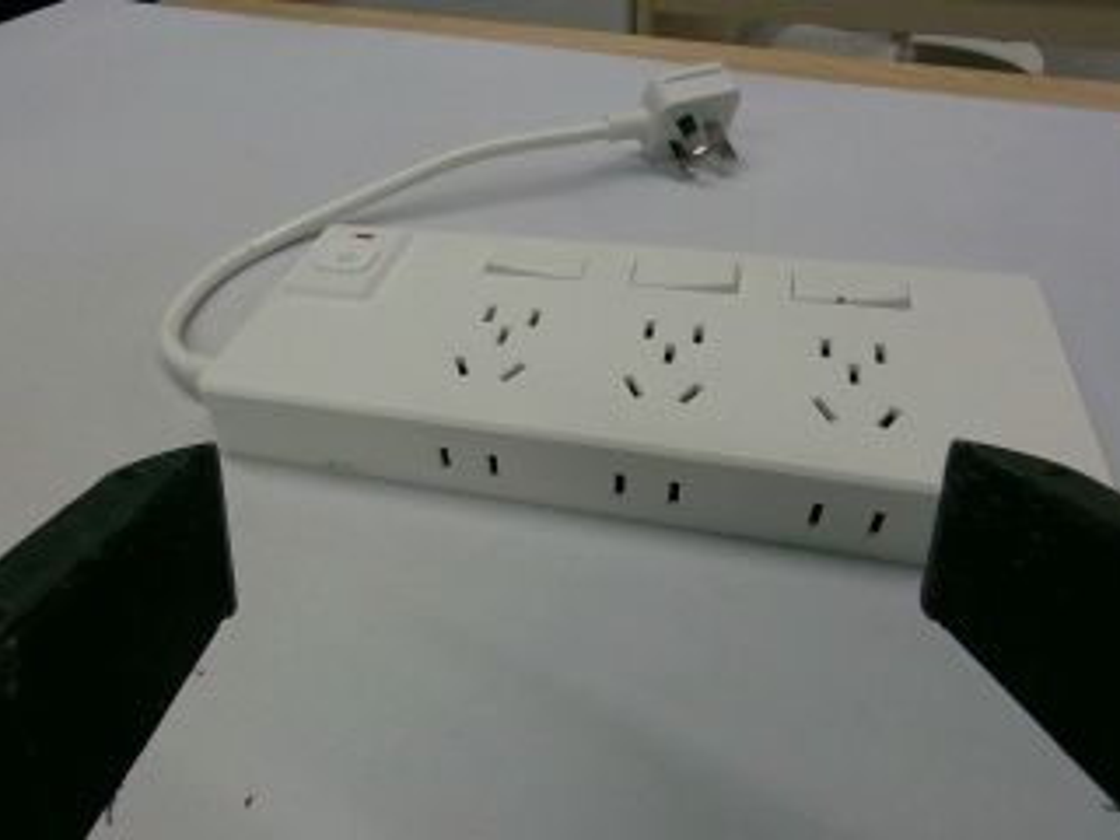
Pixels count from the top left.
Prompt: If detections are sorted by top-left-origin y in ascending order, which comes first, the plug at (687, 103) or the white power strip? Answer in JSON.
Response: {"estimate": "the plug"}

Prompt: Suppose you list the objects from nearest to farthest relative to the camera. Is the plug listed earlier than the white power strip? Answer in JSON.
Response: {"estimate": "no"}

